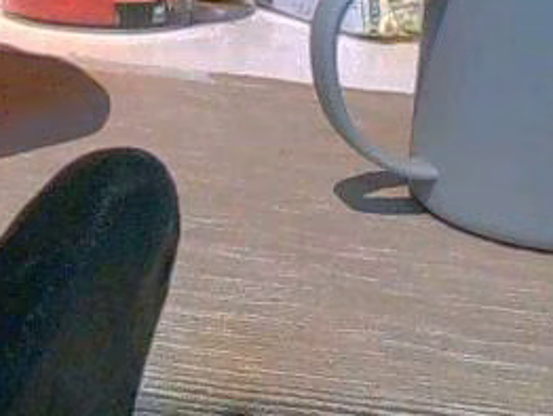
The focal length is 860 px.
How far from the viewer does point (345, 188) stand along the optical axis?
0.806 feet

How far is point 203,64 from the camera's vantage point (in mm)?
394

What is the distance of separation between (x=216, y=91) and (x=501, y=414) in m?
0.22

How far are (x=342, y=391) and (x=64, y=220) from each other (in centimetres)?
8.4

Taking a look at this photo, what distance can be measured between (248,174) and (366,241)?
0.05m

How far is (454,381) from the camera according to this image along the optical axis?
0.519 feet

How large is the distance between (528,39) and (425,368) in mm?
82

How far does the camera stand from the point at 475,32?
200 millimetres

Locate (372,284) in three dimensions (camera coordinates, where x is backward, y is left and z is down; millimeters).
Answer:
(-193, -22, 17)

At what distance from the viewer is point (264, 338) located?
170 millimetres

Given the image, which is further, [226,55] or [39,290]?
[226,55]

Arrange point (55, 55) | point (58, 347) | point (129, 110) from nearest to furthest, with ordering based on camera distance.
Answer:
point (58, 347)
point (129, 110)
point (55, 55)

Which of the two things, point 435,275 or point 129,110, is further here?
point 129,110

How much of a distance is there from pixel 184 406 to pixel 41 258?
83 millimetres

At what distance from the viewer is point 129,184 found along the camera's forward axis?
94 mm

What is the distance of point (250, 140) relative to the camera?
283 mm

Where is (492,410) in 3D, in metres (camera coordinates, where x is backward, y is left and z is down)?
(-0.151, -0.039, 0.036)

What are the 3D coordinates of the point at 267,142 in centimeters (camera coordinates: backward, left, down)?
(-28.2, 0.2, -2.2)

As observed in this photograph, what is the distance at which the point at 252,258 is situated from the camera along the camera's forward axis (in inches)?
7.94

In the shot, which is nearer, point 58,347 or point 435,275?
point 58,347

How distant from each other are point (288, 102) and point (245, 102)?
0.02 meters

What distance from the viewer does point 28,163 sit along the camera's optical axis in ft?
0.82

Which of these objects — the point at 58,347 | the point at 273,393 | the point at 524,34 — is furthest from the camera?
the point at 524,34
